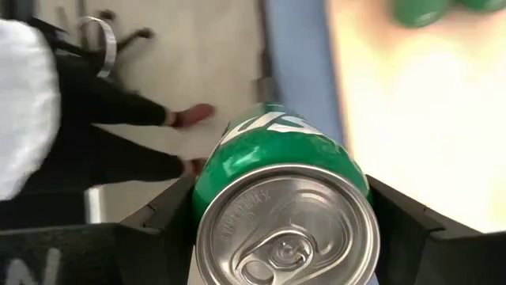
Q1. Vertically, in the gripper's view, how far is the green can at (269,138) from the jaws' center line (metres)? Just the number. Positive means down.
A1. -0.032

Q2. For alignment with the green can at (269,138), what lateral step should the arm take (metres)? Just the number. Count right as positive.
A2. -0.007

